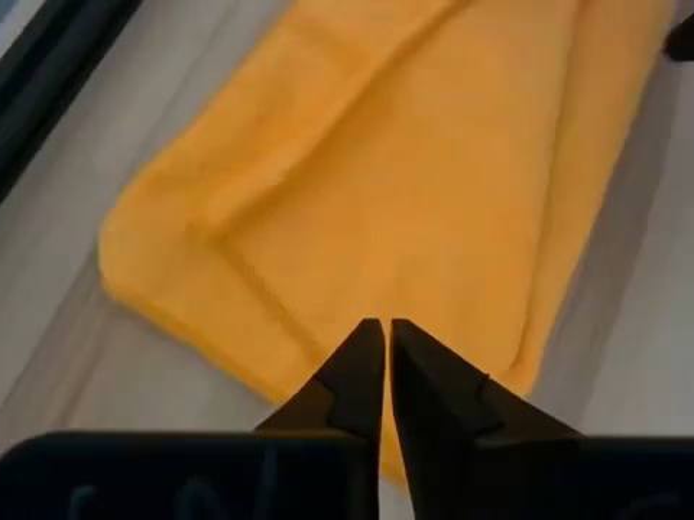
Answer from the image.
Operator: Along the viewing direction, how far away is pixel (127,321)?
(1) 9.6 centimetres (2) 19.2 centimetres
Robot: (2)
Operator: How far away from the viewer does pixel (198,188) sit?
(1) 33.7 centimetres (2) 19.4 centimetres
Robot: (2)
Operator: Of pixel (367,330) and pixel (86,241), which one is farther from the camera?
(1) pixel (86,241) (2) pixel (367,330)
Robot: (1)
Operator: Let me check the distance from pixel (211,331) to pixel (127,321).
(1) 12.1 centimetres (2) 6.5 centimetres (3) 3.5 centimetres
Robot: (3)
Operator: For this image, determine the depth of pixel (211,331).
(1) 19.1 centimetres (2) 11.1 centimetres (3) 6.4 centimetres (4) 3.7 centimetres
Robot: (1)
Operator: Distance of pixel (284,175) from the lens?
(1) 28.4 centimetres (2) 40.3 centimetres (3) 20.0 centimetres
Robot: (3)
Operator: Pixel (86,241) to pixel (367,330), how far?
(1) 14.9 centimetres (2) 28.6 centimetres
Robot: (1)
